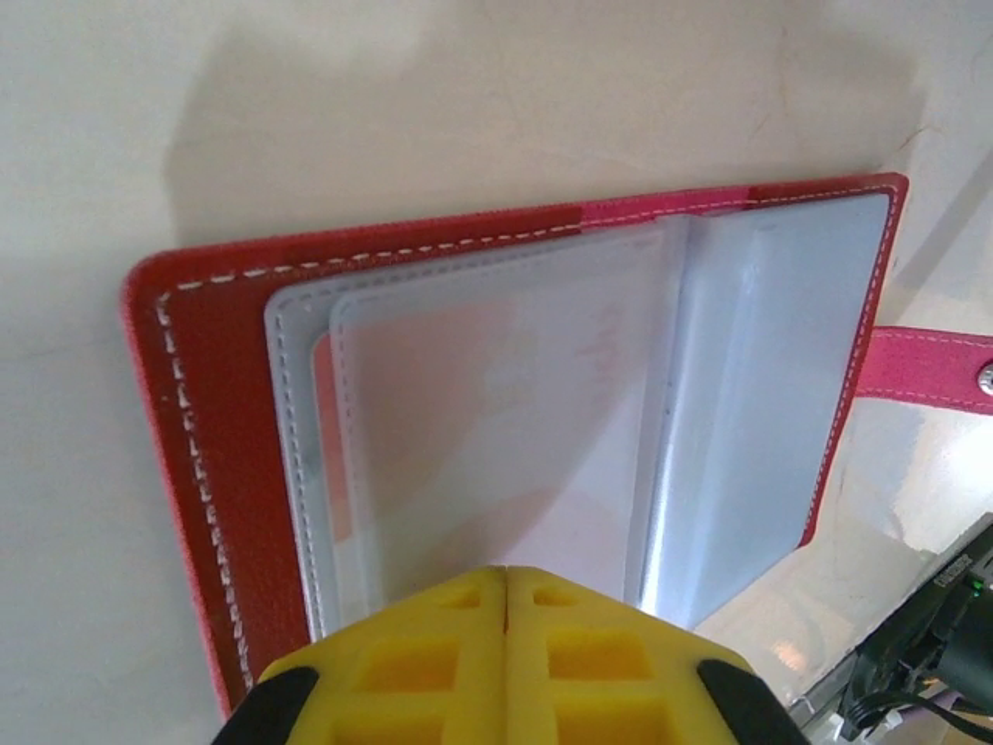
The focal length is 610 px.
Give me the side offset to the open card holder at x=217, y=404, measured from the fingertips.

I'd say 3 cm left.

Would you say the end effector should go up or down, in its camera view, to point directly at the open card holder at x=217, y=404?

Up, in the image.

